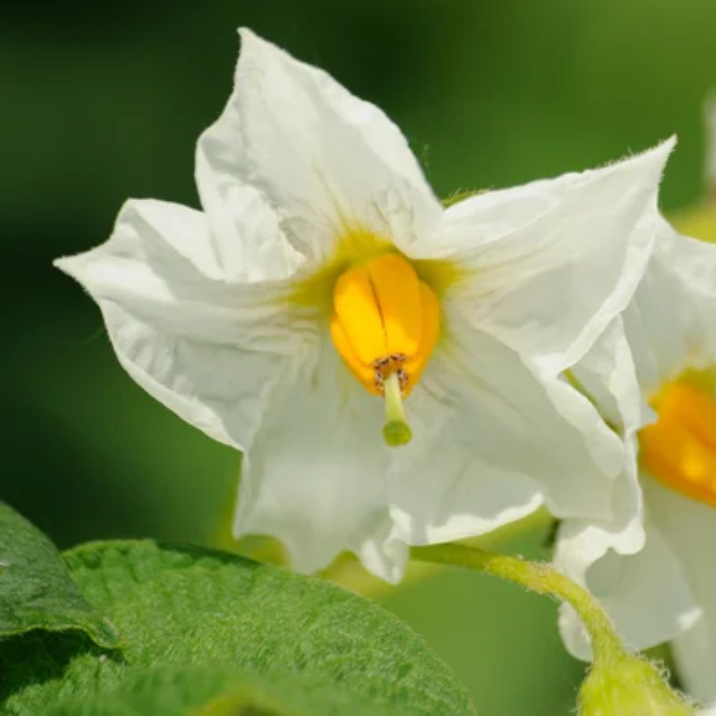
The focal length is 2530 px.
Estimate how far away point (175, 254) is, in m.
0.129
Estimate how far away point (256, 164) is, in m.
0.127
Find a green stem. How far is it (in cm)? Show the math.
Position in the image: (538, 585)
Edge pixels: (412, 547), (626, 652)
Span in pixels = √((626 − 412)² + (652 − 547)²) = 238 px
Real span ≈ 1.2 cm
Distance from the camera = focal length × real span / span in pixels = 2530 × 1.2 / 238 = 12.8 cm
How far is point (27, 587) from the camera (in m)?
0.115
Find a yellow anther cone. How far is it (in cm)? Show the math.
Position in the image: (385, 331)
Edge pixels: (378, 256), (398, 445)
Span in pixels = √((398 − 378)² + (445 − 256)²) = 190 px
Real span ≈ 1.0 cm
Distance from the camera = focal length × real span / span in pixels = 2530 × 1.0 / 190 = 13.3 cm
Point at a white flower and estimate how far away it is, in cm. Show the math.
Position in the image: (371, 322)
Edge pixels: (117, 220), (619, 441)
Span in pixels = √((619 − 117)² + (441 − 220)²) = 548 px
Real span ≈ 2.9 cm
Distance from the camera = focal length × real span / span in pixels = 2530 × 2.9 / 548 = 13.4 cm
